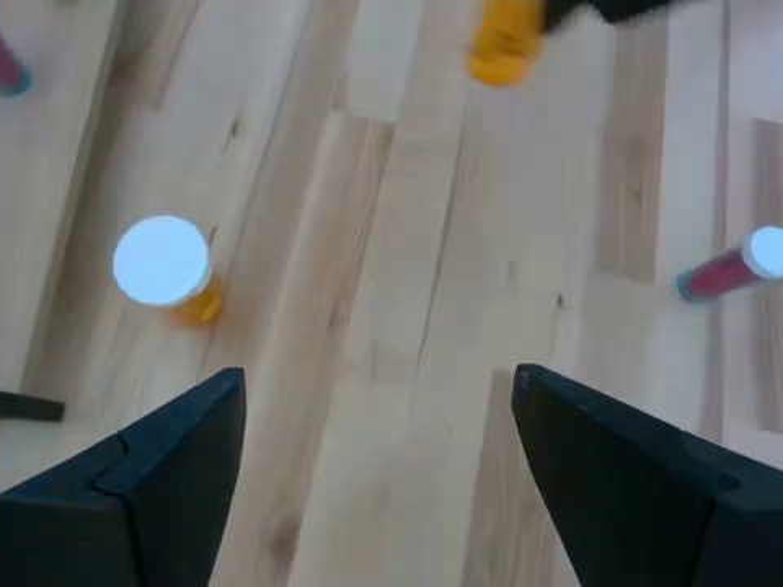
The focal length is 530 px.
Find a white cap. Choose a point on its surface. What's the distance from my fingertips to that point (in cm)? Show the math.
Where the fingertips would meet: pixel (380, 391), depth ≈ 11.0 cm
White cap: pixel (160, 260), depth ≈ 25.0 cm
Ahead = object depth − fingertip depth = 25.0 − 11.0 = 14.0 cm
Right of the fingertips ≈ -9.1 cm
Down from the fingertips ≈ -3.7 cm
Total distance = √(ahead² + right² + down²) = √(14.0² + (-9.1)² + (-3.7)²) = 17.1 cm
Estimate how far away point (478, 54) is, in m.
0.29
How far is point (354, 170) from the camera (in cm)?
34.0
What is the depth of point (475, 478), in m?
0.29
